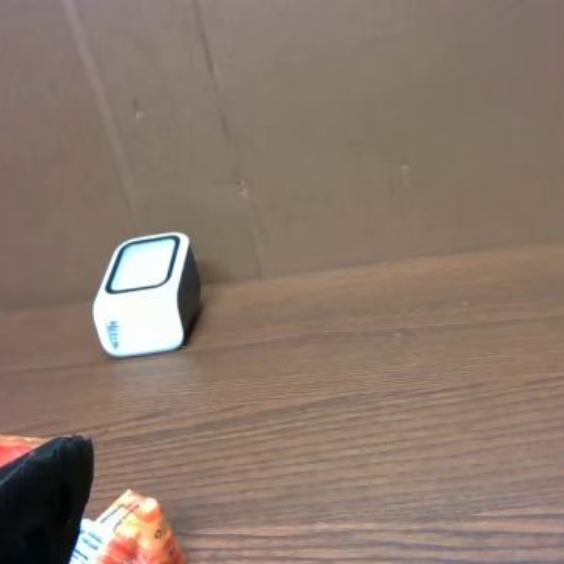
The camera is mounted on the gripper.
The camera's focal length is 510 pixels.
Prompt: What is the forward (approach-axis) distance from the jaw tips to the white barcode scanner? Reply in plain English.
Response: The approach-axis offset between the TCP and the white barcode scanner is 14.8 inches.

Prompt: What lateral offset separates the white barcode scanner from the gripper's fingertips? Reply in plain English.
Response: The left/right gap between the gripper fingers and the white barcode scanner measures 7.4 inches to the left.

